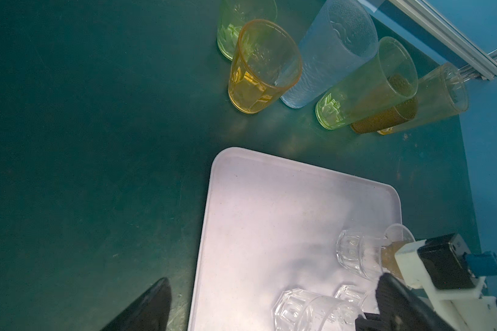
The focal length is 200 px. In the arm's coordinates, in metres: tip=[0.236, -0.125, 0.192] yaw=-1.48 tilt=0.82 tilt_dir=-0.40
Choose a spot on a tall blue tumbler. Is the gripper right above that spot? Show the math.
Tall blue tumbler: at (339, 43)
Where the gripper would land: (204, 247)
Gap right in the image ≈ 0.104 m
Gap up in the image ≈ 0.203 m
Image right, in the arm's axes = (cos(yaw), sin(yaw)) = (cos(-1.48), sin(-1.48)) = (0.091, -0.996)
Image up, in the arm's axes = (-sin(yaw), cos(yaw)) = (0.996, 0.091)
Move = gap right × image right + gap up × image up = 0.104 × (0.091, -0.996) + 0.203 × (0.996, 0.091) = (0.212, -0.085) m
New position = tip + move = (0.236, -0.125) + (0.212, -0.085) = (0.448, -0.210) m
Distance to move = √(0.212² + (-0.085)²) = 0.228 m
Lined up (within 0.02 m)? 0.228 ≥ 0.02, so no
